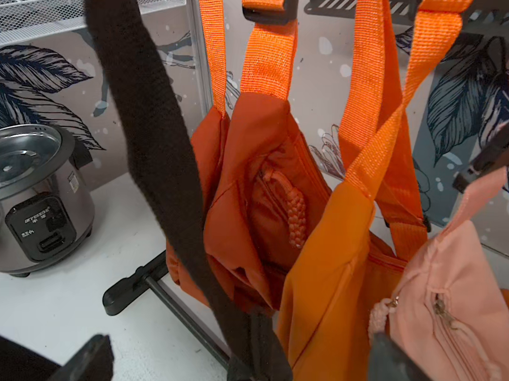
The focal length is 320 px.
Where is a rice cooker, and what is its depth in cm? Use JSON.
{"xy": [6, 190], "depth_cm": 43.3}
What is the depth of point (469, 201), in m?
0.222
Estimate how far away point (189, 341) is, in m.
0.431
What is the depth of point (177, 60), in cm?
82.9
